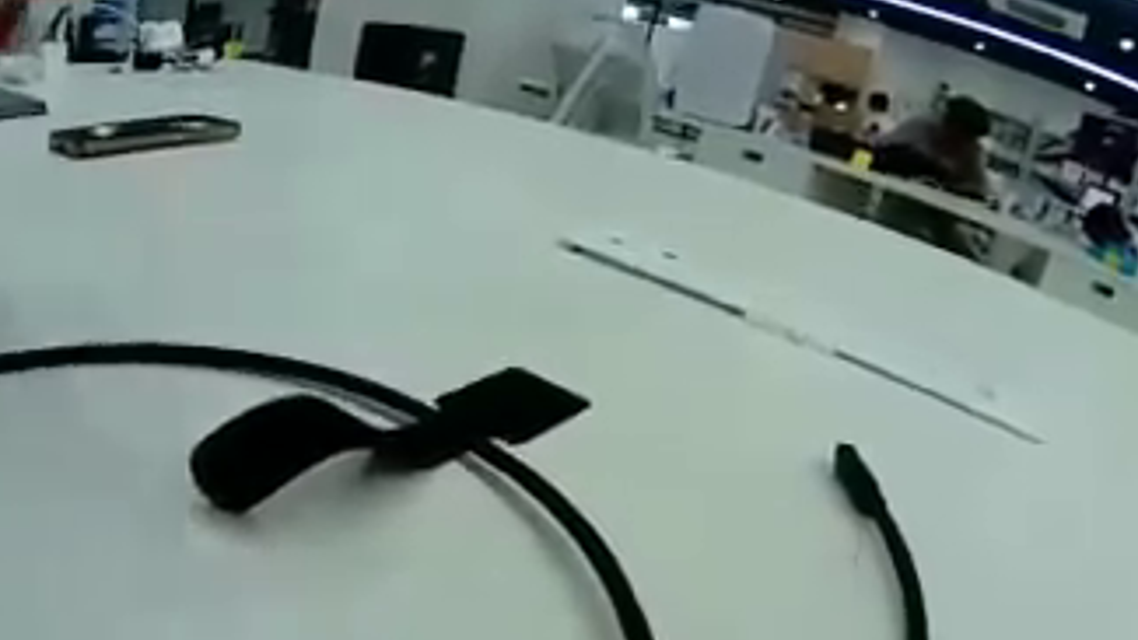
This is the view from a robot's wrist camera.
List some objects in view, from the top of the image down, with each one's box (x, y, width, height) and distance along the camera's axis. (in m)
black computer monitor: [354, 21, 112, 77]; 2.534 m
gray office chair: [550, 21, 108, 119]; 2.447 m
black smartphone: [49, 115, 193, 46]; 0.478 m
white cabinet: [693, 126, 119, 70]; 2.271 m
black velcro strap: [189, 367, 399, 147]; 0.152 m

